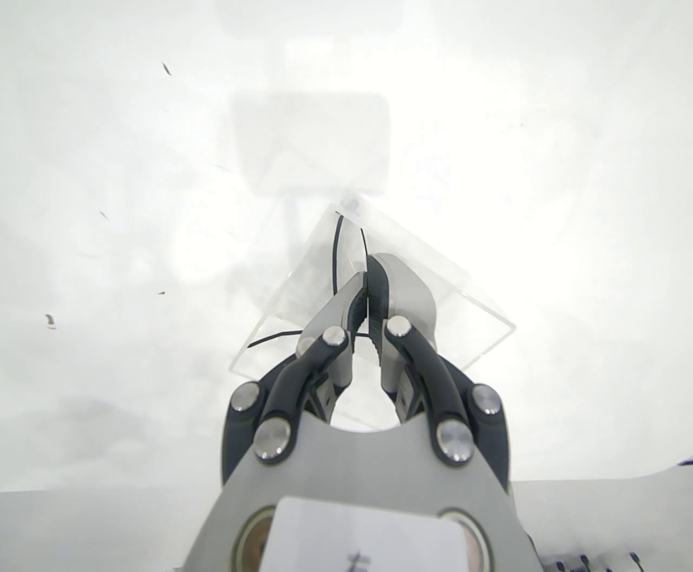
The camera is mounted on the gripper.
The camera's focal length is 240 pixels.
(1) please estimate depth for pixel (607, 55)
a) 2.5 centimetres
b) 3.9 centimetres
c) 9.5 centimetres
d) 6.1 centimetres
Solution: c) 9.5 centimetres
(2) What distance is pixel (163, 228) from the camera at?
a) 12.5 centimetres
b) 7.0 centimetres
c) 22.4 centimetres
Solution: a) 12.5 centimetres
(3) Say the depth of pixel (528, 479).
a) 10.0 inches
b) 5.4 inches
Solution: a) 10.0 inches
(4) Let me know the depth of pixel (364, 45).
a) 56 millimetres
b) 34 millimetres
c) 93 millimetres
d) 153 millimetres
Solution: c) 93 millimetres
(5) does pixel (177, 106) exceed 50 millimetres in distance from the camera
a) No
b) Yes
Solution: b) Yes
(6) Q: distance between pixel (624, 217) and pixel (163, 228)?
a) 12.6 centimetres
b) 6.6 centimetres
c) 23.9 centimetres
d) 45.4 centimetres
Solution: c) 23.9 centimetres
